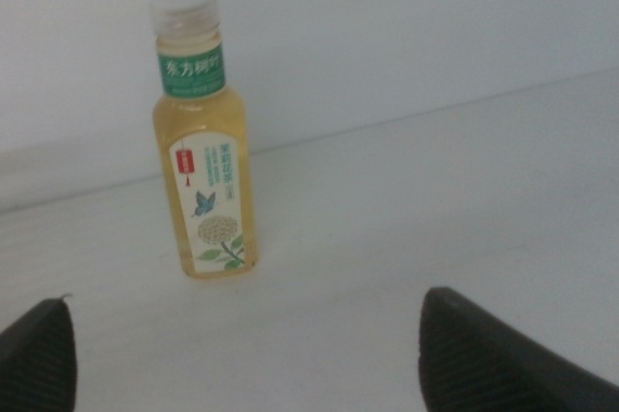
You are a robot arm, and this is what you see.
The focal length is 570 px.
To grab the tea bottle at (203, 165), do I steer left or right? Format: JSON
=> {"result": "left"}
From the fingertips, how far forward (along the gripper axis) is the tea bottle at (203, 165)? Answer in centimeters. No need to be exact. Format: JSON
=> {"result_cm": 26}
